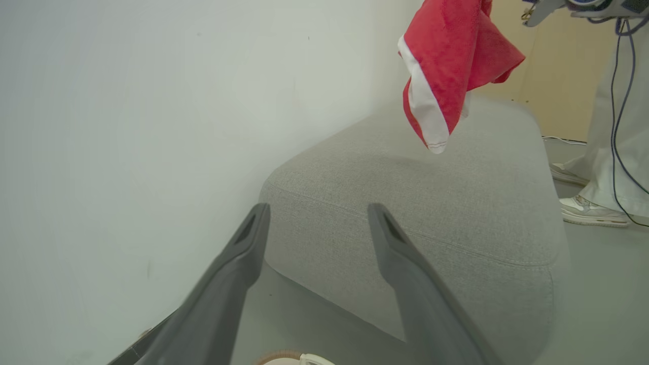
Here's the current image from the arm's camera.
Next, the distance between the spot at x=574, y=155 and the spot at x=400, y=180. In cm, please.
134.9 cm
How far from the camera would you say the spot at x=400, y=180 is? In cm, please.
42.8 cm
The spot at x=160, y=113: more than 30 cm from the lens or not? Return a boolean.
True
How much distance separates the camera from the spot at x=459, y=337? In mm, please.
52 mm
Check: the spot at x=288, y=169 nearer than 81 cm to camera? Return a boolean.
True
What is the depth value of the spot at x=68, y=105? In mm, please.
336 mm
